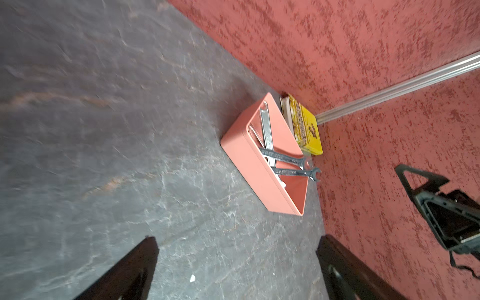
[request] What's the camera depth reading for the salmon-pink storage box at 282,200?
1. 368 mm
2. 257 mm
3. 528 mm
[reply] 1.
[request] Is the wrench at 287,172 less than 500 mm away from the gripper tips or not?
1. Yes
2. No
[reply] 1.
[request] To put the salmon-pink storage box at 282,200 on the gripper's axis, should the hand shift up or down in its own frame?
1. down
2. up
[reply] 1.
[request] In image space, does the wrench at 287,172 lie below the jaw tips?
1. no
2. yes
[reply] 1.
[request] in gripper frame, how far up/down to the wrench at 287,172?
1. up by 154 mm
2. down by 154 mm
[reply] 2.
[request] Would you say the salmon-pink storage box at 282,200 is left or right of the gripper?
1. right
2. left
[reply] 1.
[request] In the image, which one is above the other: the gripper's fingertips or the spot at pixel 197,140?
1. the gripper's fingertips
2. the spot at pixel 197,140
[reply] 2.
